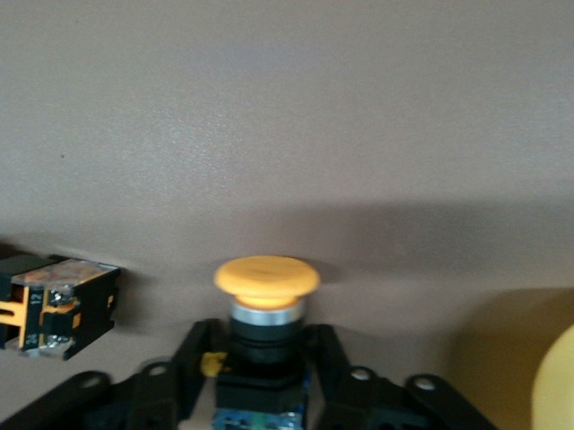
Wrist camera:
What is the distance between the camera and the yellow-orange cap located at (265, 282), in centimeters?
Around 12.1 cm
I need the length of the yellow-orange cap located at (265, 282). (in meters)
Around 0.038 m
